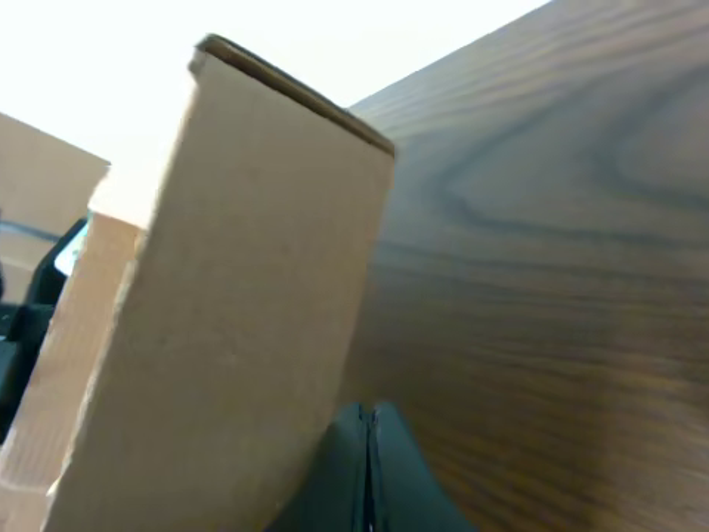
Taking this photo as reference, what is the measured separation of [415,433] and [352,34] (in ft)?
0.891

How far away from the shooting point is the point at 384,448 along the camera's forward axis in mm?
74

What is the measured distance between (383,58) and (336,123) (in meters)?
0.286

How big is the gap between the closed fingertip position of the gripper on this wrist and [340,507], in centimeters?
3.6

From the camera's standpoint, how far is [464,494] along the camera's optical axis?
17.6cm

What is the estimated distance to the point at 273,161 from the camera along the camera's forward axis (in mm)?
83

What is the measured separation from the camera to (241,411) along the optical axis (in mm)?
80

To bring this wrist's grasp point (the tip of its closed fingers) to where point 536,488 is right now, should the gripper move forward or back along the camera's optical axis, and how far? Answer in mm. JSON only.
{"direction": "forward", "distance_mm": 60}

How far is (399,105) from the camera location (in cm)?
33.2

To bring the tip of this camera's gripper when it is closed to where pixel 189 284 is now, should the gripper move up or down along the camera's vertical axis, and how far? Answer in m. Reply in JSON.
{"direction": "up", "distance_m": 0.032}

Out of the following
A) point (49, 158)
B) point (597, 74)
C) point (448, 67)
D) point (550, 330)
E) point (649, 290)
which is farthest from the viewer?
point (49, 158)

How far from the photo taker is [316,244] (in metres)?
0.087

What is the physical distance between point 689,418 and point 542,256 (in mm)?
77

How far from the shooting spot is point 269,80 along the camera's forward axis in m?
0.081

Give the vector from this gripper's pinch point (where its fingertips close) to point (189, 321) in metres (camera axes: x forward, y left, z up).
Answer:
(-0.019, 0.028, 0.026)

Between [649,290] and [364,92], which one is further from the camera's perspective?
[364,92]

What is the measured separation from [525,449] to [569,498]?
2.1 cm

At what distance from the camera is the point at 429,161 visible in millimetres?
276

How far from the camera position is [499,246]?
0.682 ft

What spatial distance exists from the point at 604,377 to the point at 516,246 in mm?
67

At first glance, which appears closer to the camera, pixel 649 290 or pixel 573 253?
pixel 649 290

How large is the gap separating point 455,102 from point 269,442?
24.3 centimetres

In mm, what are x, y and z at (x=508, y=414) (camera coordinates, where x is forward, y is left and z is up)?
(173, -56, -54)

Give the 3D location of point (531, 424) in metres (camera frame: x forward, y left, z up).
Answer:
(0.165, -0.061, -0.055)

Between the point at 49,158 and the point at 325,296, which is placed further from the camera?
the point at 49,158

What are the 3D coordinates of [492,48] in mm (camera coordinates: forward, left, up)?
(268, -79, 124)

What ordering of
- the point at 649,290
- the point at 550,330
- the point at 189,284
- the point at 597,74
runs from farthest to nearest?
the point at 597,74 → the point at 550,330 → the point at 649,290 → the point at 189,284
